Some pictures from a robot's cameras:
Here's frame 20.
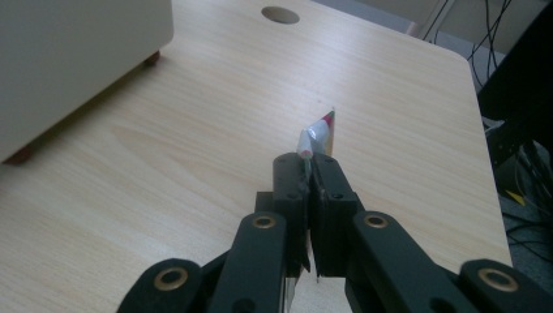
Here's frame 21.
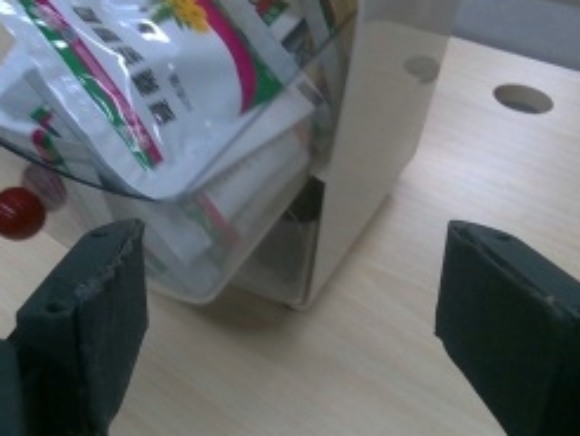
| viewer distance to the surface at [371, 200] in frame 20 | 19cm. |
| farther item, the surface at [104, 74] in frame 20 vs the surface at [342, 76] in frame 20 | The surface at [342, 76] in frame 20. |
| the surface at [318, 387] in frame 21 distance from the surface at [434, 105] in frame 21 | 28cm. |
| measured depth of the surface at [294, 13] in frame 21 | 21cm. |
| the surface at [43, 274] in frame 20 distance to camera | 13cm. |
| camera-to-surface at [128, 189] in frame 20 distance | 16cm. |
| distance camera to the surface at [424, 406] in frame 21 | 25cm. |
